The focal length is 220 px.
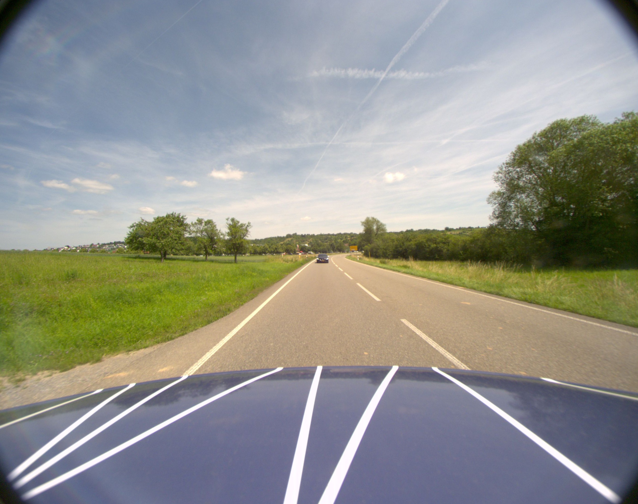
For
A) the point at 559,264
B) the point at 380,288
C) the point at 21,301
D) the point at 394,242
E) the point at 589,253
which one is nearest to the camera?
the point at 21,301

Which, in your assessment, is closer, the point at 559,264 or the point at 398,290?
the point at 398,290

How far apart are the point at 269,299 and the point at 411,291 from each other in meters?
5.72

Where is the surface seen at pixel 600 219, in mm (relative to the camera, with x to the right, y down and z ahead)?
(25995, -3236, 20789)

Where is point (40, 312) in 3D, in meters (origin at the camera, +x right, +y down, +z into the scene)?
(-6.52, 1.35, 5.23)

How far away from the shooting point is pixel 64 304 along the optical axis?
5.58 m

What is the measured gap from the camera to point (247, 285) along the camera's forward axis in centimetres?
1143

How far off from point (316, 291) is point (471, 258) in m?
38.5

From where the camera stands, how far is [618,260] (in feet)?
65.1

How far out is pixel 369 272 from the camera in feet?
61.7

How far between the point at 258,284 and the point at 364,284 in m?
5.49

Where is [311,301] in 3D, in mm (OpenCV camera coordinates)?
(-304, 1607, 7750)

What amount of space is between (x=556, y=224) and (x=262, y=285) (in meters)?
27.9

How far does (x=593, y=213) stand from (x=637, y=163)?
4.86 m

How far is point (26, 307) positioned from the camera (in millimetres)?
5471

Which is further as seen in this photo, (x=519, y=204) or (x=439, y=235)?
(x=439, y=235)

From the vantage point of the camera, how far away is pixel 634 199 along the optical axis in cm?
1806

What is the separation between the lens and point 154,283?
987 centimetres

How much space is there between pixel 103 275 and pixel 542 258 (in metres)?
38.4

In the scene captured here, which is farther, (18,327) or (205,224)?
(205,224)

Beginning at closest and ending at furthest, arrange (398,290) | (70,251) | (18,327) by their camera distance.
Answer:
(18,327)
(398,290)
(70,251)

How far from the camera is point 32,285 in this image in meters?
7.61

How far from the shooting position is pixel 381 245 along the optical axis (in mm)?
69015
